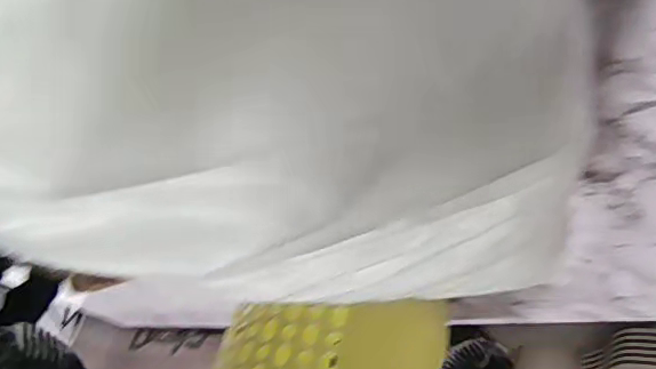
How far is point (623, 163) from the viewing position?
0.32 m

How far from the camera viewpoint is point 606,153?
12.29 inches

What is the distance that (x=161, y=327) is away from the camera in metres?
0.96

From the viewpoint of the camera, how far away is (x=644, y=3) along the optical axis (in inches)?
9.02

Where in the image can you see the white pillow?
(89,49)

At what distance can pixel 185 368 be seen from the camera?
88.7 cm

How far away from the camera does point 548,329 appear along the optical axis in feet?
1.92
